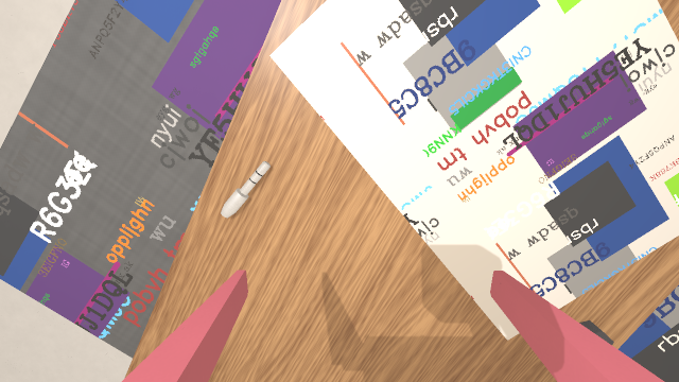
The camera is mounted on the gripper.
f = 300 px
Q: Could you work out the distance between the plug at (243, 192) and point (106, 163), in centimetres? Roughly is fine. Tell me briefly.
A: The Euclidean distance from the plug at (243, 192) to point (106, 163) measures 11 cm.
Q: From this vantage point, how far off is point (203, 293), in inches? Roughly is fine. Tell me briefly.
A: In camera coordinates, point (203, 293) has a depth of 10 in.
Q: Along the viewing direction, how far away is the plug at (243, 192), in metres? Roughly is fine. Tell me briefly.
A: The camera is separated from the plug at (243, 192) by 0.22 m.
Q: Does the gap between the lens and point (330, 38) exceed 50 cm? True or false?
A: False.
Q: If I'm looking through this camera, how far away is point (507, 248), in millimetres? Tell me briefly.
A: Measured from the camera, point (507, 248) is 234 mm away.
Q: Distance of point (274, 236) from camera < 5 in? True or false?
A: False.
